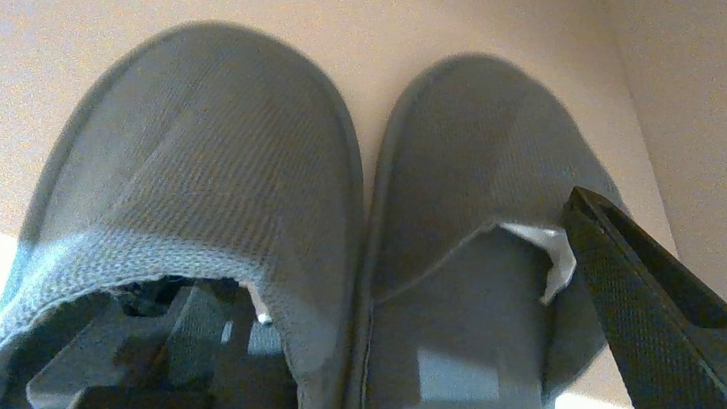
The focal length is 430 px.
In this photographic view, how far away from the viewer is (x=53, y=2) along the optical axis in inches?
7.64

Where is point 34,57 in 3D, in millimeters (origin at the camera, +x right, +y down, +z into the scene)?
(-136, -61, 180)

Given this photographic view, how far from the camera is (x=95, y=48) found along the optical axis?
7.53 inches

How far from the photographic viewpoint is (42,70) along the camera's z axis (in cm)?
17.8

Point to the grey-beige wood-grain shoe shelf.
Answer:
[708,105]

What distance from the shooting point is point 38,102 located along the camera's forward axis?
17.2 cm

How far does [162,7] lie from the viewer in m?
0.217

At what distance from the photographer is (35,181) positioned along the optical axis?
15.7 centimetres

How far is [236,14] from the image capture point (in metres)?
0.236

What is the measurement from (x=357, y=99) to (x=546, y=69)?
16.3cm

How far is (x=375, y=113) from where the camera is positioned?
241 millimetres

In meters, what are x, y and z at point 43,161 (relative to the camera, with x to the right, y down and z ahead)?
(-0.120, -0.016, 0.161)
